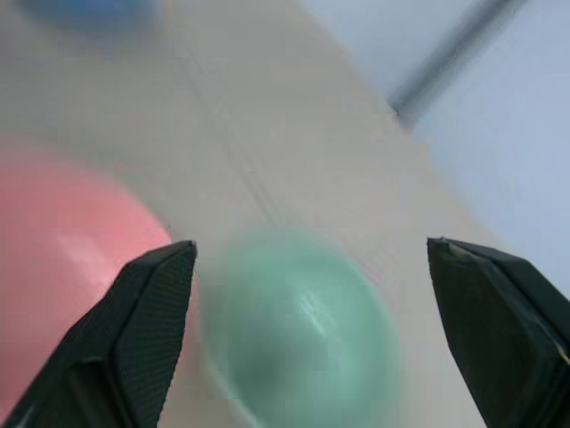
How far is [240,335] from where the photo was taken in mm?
234

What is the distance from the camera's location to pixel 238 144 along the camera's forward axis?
0.356 meters

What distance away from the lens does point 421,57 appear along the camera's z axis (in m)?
0.767

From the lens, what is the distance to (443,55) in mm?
742

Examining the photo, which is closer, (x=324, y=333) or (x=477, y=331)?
(x=477, y=331)

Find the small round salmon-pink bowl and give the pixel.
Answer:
(75, 259)

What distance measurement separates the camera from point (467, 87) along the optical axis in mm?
728

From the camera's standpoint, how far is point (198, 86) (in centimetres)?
37.4

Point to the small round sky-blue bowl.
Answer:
(85,10)

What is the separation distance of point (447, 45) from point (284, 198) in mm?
628

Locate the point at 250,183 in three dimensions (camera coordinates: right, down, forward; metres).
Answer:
(-0.028, -0.029, 0.334)

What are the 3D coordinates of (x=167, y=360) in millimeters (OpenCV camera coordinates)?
(-25, 33, 78)

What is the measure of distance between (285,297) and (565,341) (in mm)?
226

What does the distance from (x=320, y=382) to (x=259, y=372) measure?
4.8 centimetres

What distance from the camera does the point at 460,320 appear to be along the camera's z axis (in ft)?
0.267

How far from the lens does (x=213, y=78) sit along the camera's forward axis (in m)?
0.397

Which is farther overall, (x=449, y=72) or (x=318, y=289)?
(x=449, y=72)

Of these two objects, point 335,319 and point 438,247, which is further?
point 335,319

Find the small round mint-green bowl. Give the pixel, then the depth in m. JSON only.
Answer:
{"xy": [297, 325], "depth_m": 0.266}
